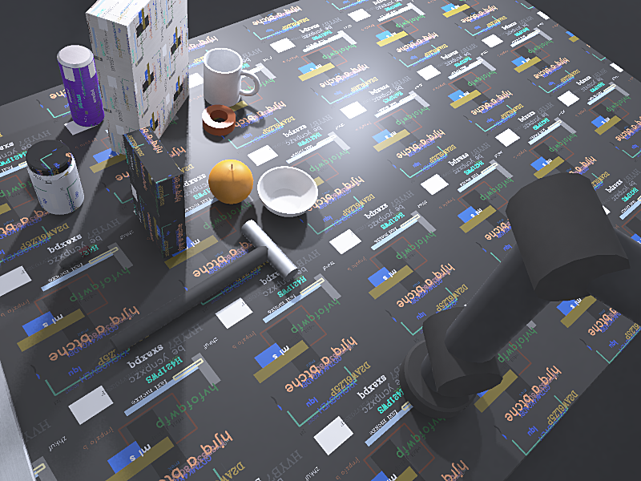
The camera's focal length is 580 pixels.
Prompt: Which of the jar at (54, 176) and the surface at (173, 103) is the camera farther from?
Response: surface at (173, 103)

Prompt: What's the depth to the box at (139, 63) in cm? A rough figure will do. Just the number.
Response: 83

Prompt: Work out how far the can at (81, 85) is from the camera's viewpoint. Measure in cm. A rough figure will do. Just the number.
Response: 92

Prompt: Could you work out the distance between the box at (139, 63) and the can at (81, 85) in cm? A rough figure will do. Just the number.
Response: 15

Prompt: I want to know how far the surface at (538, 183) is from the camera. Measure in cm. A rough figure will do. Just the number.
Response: 53

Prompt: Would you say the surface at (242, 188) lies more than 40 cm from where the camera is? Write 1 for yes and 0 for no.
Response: 1

